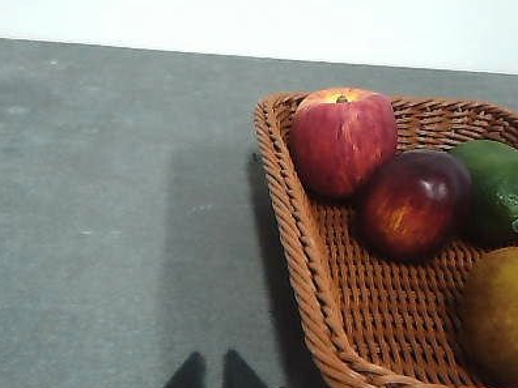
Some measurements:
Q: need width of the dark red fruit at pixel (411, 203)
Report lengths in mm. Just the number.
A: 69
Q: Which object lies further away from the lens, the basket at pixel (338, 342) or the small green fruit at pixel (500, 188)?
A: small green fruit
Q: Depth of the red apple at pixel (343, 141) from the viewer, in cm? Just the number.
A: 36.5
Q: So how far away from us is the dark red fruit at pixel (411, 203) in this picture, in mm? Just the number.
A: 322
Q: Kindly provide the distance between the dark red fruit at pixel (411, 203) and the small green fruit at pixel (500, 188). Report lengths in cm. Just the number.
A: 6.2
